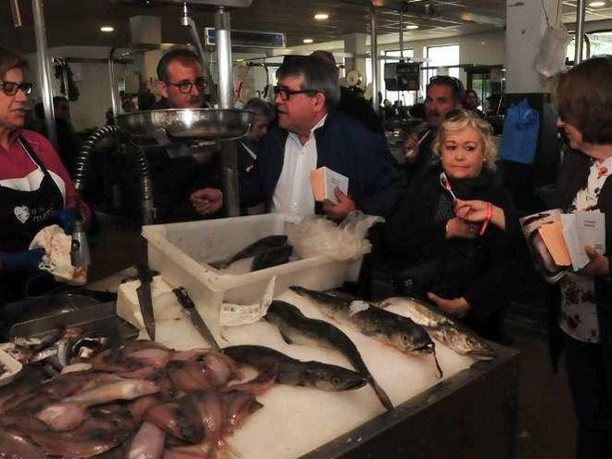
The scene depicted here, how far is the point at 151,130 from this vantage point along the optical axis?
1.51 meters

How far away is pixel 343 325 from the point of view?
1622 millimetres

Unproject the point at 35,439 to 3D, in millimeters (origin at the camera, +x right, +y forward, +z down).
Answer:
(-496, 1077, 386)

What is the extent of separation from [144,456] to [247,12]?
11.4 m

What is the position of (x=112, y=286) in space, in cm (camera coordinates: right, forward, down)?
(-71, 214, 21)

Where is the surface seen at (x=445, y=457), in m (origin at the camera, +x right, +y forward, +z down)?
(0.32, 1.32, 0.53)

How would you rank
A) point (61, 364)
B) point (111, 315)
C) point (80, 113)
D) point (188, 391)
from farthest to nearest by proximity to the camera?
point (80, 113), point (111, 315), point (61, 364), point (188, 391)

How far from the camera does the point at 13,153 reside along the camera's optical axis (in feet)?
7.35

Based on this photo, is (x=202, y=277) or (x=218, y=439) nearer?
(x=218, y=439)

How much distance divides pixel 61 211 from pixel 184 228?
0.49 m

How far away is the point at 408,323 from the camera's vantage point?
1463 mm

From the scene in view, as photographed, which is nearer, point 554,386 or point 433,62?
point 554,386

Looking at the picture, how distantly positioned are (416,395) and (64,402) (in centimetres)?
74

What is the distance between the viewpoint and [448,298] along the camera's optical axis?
2186 millimetres

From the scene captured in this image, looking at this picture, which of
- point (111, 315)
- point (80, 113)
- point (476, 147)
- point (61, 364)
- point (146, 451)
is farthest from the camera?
point (80, 113)

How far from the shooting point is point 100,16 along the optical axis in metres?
11.2

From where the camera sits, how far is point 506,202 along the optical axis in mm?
2255

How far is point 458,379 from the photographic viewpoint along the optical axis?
1.34 meters

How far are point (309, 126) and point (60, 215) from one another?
3.50ft

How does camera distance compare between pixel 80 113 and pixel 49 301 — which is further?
pixel 80 113

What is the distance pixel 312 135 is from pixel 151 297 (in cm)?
114

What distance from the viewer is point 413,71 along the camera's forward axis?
7484 millimetres

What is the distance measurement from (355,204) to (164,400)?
1467 mm
